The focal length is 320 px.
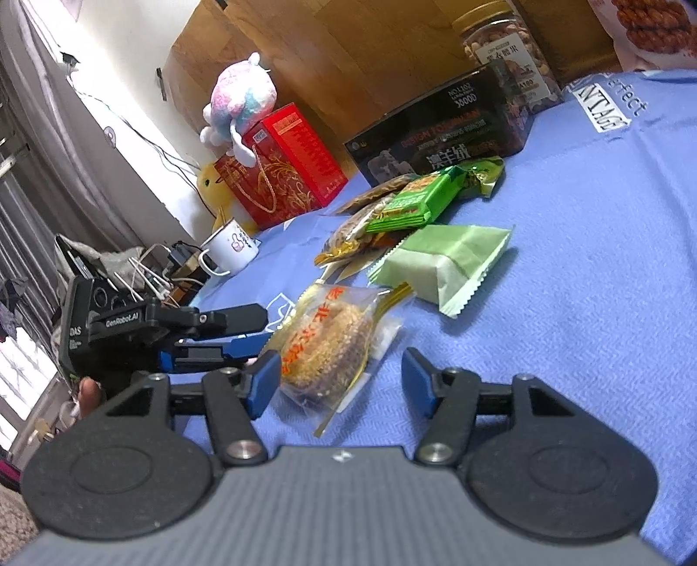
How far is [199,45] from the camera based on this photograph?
0.540 metres

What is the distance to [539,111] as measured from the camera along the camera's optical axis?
0.297 metres

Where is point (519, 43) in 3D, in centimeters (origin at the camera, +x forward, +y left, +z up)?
(25.8, -21.0, 27.3)

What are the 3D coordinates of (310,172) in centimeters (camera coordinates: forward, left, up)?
(55.2, 5.0, 18.7)

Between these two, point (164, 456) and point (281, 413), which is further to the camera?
point (281, 413)

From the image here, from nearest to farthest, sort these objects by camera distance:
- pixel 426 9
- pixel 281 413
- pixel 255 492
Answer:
1. pixel 255 492
2. pixel 281 413
3. pixel 426 9

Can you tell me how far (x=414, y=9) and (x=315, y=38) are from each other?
0.605 feet

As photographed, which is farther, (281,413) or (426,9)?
(426,9)

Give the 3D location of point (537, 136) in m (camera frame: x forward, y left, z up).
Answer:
(0.251, -0.194, 0.138)

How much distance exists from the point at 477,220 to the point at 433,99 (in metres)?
0.140

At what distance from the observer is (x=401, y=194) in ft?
0.856

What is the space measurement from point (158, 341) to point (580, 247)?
24.9 centimetres

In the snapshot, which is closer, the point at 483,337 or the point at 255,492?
the point at 255,492

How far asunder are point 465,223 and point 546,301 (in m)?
0.107

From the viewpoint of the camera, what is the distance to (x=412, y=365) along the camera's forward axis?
0.110 m

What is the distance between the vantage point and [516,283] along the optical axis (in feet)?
0.480

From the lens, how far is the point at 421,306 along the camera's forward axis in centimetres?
18.4

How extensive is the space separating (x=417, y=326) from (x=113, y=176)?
1081mm

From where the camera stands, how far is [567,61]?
28.6 cm

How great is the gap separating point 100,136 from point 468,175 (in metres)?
1.003

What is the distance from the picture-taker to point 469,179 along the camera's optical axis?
0.237m

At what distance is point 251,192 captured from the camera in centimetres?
63.0

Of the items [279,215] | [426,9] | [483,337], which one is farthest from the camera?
[279,215]
